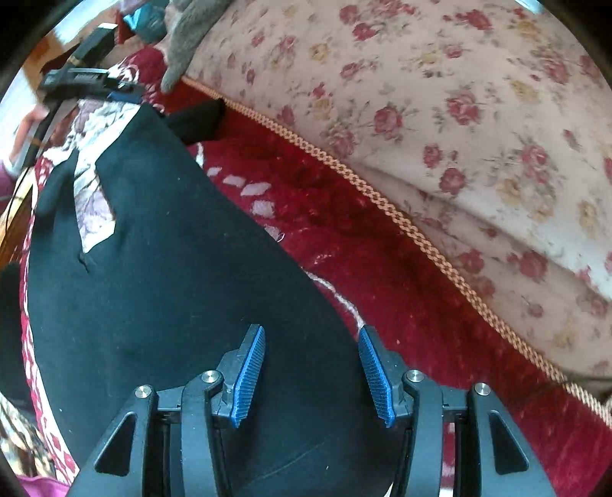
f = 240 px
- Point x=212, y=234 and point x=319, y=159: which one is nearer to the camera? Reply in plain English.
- Looking at point x=212, y=234 and point x=319, y=159, the camera sits closer to point x=212, y=234.
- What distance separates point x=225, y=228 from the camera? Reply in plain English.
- By my estimate, point x=225, y=228 is 0.159 metres from the camera.
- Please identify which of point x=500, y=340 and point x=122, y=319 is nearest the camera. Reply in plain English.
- Looking at point x=500, y=340 and point x=122, y=319, the camera sits closer to point x=122, y=319.
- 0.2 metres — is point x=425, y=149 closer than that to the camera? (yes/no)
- yes
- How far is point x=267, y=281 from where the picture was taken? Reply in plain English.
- Along the camera's viewing axis, point x=267, y=281 is 0.144 metres out.
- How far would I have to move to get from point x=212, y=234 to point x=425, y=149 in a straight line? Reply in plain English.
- Going straight from point x=212, y=234 to point x=425, y=149 covers 0.166 metres.
